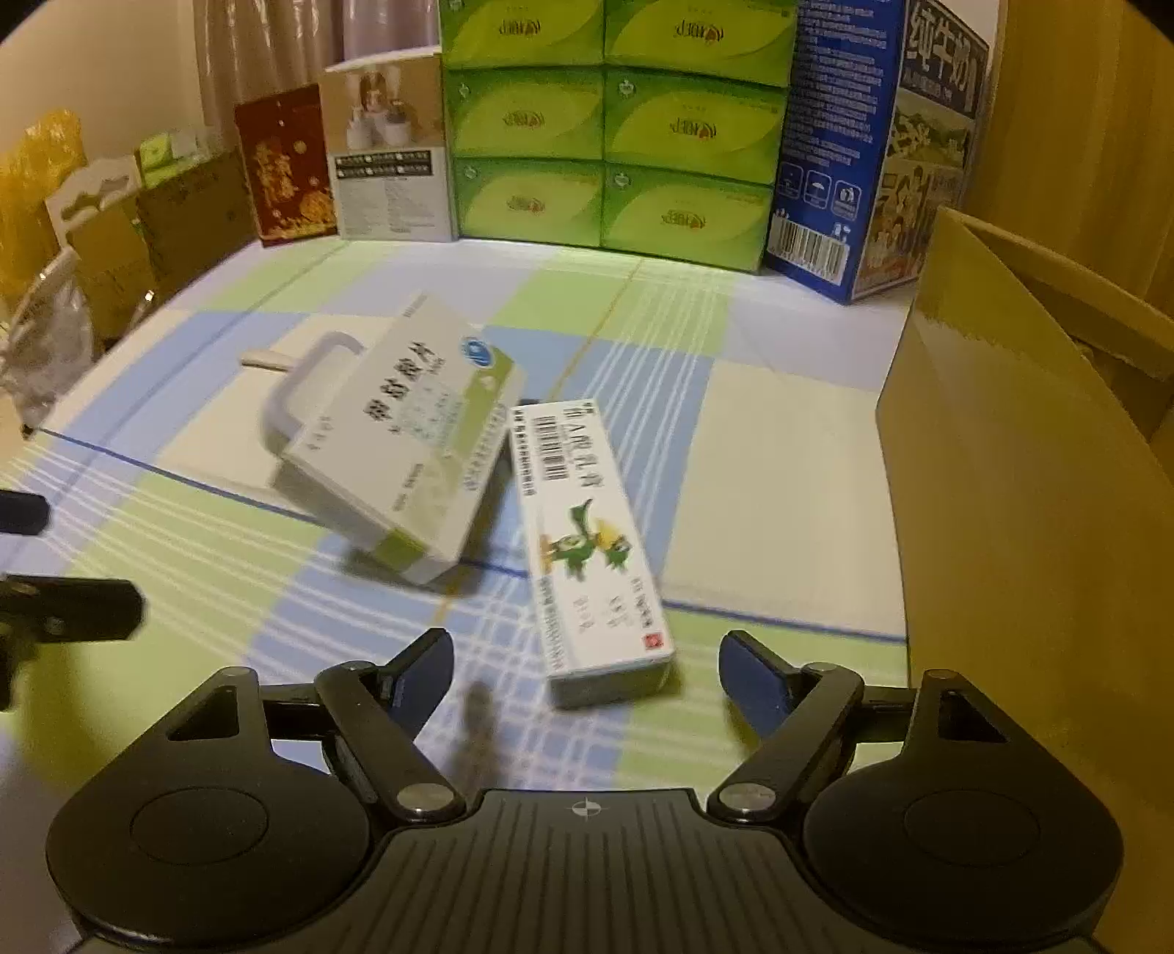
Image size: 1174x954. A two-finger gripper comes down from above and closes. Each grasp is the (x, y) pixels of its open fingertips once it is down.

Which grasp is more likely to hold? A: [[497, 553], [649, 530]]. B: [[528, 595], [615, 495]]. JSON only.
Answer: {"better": "A", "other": "too_narrow"}

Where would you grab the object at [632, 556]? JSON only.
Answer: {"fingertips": [[497, 556], [652, 536]]}

